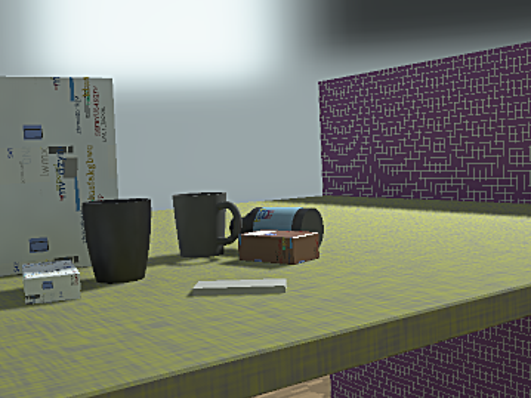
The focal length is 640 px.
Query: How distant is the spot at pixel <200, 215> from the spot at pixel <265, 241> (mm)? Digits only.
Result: 104
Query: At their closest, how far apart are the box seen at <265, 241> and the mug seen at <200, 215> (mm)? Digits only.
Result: 11
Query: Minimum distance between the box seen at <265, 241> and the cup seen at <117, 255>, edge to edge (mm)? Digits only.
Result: 124
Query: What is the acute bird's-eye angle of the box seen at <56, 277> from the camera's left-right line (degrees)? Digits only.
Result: 68
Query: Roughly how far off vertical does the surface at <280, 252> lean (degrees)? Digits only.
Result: 0
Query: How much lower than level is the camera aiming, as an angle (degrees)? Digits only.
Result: 4
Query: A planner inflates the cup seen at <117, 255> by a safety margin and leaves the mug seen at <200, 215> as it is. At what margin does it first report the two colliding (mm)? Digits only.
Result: 101
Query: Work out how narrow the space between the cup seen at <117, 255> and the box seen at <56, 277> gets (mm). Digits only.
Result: 19
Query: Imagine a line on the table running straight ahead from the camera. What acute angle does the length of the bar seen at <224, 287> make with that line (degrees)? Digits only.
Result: 87
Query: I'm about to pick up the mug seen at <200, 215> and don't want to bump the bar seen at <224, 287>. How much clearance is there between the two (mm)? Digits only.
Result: 184
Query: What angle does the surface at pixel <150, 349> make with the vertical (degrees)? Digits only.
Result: 90
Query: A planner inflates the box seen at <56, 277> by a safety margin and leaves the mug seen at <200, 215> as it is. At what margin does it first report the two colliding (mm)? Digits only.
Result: 176
